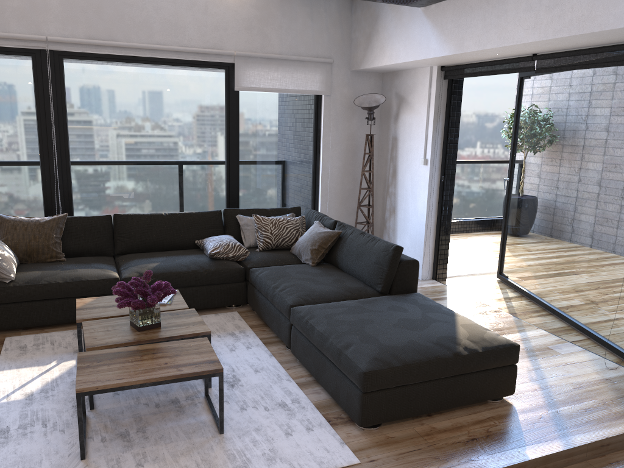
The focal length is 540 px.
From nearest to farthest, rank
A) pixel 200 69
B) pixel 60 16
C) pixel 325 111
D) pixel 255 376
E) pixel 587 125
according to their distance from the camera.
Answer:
pixel 255 376 → pixel 587 125 → pixel 60 16 → pixel 200 69 → pixel 325 111

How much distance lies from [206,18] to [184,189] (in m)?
1.62

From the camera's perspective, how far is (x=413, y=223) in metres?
5.47

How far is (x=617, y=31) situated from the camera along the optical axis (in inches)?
118

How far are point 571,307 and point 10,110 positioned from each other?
16.3 ft

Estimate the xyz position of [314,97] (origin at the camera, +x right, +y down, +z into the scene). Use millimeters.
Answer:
(22, -1528, 5689)

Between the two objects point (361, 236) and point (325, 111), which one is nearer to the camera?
point (361, 236)

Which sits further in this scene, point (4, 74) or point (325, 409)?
point (4, 74)

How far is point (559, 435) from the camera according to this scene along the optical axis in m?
2.74

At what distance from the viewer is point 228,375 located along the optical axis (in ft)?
10.7

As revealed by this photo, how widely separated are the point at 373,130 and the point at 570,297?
2.70 meters

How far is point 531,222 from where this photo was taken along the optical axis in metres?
4.99

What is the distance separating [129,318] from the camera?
319cm

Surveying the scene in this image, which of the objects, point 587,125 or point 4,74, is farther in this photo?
point 4,74

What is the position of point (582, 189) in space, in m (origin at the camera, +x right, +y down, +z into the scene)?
(2.11, -0.41, 4.22)

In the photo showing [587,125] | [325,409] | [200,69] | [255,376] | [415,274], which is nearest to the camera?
[325,409]

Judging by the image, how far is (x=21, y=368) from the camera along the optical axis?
3.28m

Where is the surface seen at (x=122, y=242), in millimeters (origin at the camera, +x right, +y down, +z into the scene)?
(-1627, -1, 4632)

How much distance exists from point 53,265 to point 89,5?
226 centimetres

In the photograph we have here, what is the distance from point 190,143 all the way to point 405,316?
3024 millimetres

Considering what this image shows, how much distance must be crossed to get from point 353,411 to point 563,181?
2.88m

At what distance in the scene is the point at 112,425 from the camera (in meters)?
2.71

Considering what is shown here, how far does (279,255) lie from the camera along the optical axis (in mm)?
4666
